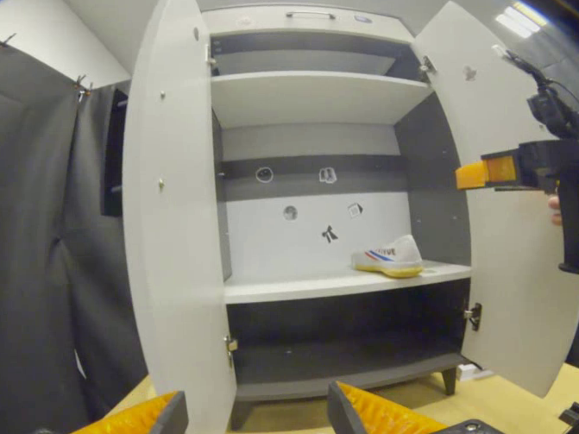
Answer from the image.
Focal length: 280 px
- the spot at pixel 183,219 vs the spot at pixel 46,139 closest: spot at pixel 183,219
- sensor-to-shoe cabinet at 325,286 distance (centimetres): 44.8
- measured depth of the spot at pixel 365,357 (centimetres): 49.9
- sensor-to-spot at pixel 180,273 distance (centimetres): 25.4
